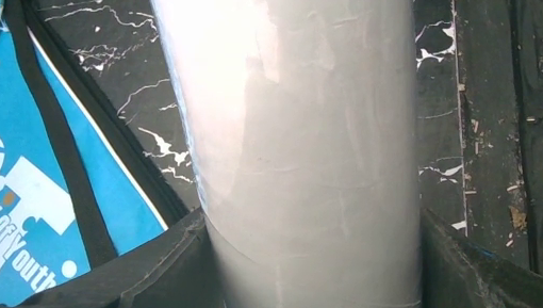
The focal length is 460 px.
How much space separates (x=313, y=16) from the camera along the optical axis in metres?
0.085

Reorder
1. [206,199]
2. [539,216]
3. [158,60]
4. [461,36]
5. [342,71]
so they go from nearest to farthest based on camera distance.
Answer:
[342,71]
[206,199]
[539,216]
[461,36]
[158,60]

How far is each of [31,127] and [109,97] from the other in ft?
0.222

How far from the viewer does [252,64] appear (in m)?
0.088

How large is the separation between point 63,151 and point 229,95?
1.048ft

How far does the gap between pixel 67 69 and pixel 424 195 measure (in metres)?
0.302

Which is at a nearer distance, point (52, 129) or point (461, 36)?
point (461, 36)

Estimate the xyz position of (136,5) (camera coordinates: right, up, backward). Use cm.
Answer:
(-11.0, 12.2, -39.8)

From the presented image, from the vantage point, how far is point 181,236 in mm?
114

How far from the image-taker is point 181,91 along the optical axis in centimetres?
10.1

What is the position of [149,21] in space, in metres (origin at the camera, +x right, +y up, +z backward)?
(-0.097, 0.107, -0.389)

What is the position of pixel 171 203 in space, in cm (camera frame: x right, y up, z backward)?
(-6.9, -3.5, -33.6)

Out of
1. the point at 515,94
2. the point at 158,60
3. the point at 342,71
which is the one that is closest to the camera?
the point at 342,71

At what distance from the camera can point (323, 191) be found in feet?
0.308

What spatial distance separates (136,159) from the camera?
1.159ft

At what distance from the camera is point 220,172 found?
9.9 centimetres

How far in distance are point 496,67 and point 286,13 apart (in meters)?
0.241

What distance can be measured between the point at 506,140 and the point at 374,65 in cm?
21.6

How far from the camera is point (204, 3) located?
0.088 m

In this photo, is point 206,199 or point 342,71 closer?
point 342,71

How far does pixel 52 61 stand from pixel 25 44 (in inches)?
1.41

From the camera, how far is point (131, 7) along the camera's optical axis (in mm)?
400

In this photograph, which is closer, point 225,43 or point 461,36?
point 225,43
